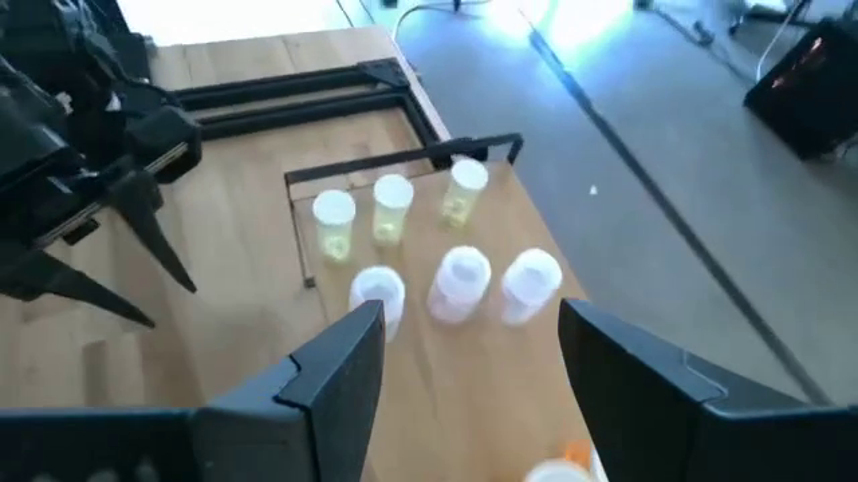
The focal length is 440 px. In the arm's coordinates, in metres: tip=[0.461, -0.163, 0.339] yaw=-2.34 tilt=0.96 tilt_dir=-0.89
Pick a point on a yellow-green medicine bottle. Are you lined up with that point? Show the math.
Yellow-green medicine bottle: at (469, 174)
Going straight down, the gripper lands at: (402, 441)
Error right in the image ~ 0.032 m
Error up in the image ~ 0.165 m
Image right, in the arm's axes = (cos(yaw), sin(yaw)) = (cos(-2.34), sin(-2.34)) = (-0.696, -0.718)
Image up, in the arm's axes = (-sin(yaw), cos(yaw)) = (0.718, -0.696)
Move = error right * image right + error up * image up = 0.032 * (-0.696, -0.718) + 0.165 * (0.718, -0.696) = (0.096, -0.138) m
New position = tip + move = (0.461, -0.163) + (0.096, -0.138) = (0.557, -0.301) m
Length of the move = sqrt(0.096**2 + (-0.138)**2) = 0.168 m
Lined up (within 0.02 m)? 0.168 >= 0.02, so no
